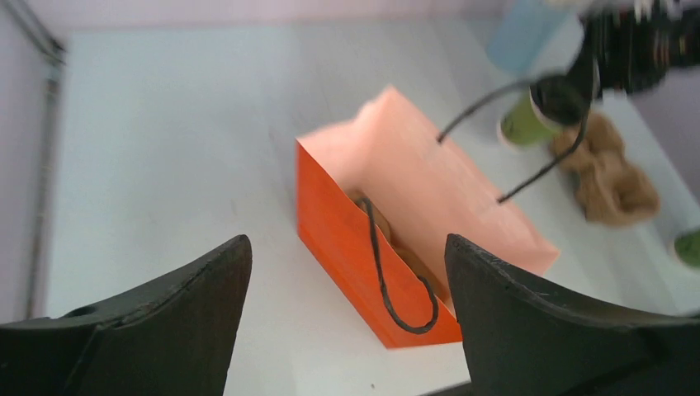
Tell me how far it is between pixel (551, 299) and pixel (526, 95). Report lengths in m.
roughly 0.527 m
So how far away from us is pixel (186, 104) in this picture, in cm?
The depth is 60.3 cm.
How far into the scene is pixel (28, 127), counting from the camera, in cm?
Looks like 55.7 cm.
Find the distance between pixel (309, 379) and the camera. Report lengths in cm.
Roughly 46.3 cm.
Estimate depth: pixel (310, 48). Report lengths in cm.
I'd estimate 69.8 cm.
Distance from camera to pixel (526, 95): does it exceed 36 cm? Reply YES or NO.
YES.
